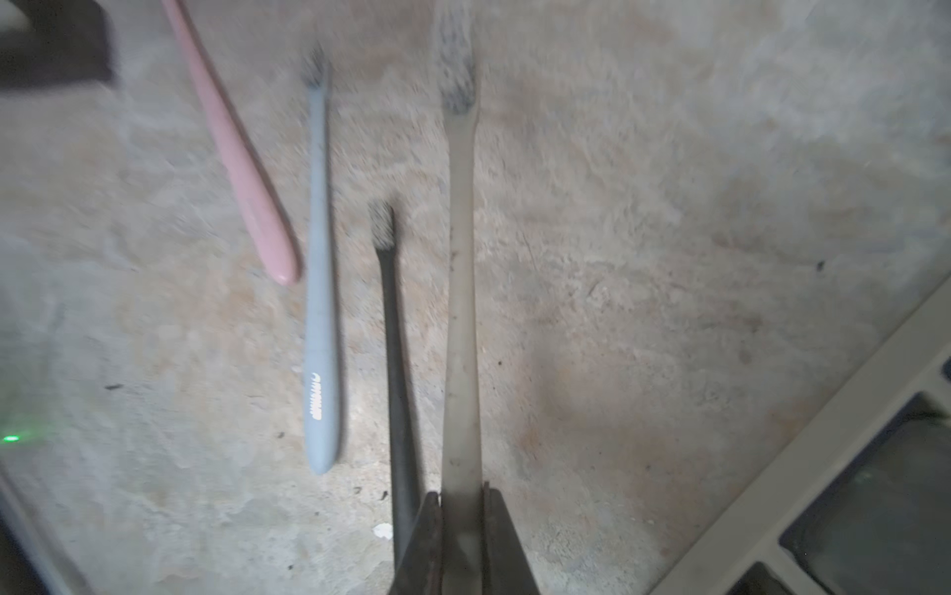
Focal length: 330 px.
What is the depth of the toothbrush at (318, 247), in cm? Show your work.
Physical size: about 19.4 cm
Opposite edges: (314, 51), (323, 472)
Apparent size = sqrt((323 - 314)^2 + (472 - 51)^2) = 421 px
Distance = focal length * physical size / apparent size = 330 * 19.4 / 421 = 15.2 cm
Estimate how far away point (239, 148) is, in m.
0.170
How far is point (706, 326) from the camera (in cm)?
14.1
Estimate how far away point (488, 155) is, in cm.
15.8
